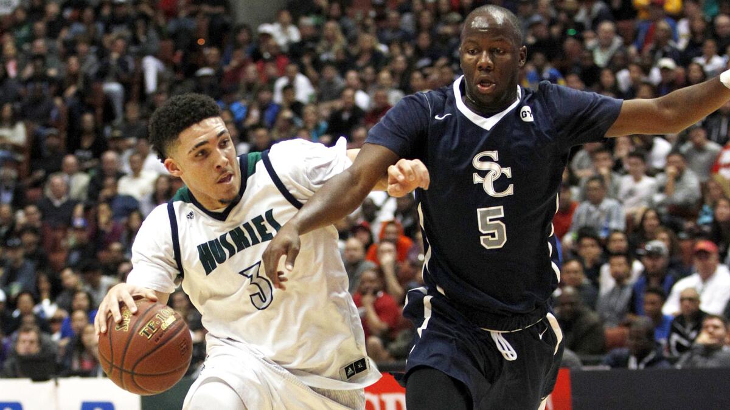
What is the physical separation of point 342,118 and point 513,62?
936cm

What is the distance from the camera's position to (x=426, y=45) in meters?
14.8

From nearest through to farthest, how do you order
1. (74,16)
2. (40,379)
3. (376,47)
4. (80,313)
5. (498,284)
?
(498,284) < (40,379) < (80,313) < (376,47) < (74,16)

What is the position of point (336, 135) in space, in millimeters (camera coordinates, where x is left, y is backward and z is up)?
(375, -13305, 929)

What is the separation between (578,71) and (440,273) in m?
9.48

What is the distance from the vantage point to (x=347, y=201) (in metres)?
3.96

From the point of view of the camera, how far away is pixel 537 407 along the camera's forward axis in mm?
4359

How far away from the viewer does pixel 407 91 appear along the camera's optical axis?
13828 millimetres

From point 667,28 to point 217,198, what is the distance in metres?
9.86

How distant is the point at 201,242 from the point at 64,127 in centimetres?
1201

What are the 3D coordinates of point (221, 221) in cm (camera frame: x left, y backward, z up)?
(65, -457, -7)

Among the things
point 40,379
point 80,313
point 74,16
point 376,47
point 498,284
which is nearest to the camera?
point 498,284

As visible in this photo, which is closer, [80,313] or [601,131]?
[601,131]

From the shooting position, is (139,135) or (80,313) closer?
(80,313)

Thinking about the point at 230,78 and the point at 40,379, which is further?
the point at 230,78

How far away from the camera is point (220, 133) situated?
4.53m

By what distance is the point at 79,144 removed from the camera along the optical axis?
615 inches

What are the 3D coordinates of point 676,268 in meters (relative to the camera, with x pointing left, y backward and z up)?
(-2.92, -9.39, -0.59)

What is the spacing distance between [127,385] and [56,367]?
16.0 feet

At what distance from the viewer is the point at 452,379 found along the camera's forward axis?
395 cm

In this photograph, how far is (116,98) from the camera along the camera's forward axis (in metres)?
16.2

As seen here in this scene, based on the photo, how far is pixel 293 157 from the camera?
4.59m

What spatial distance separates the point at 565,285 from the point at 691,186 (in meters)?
2.03
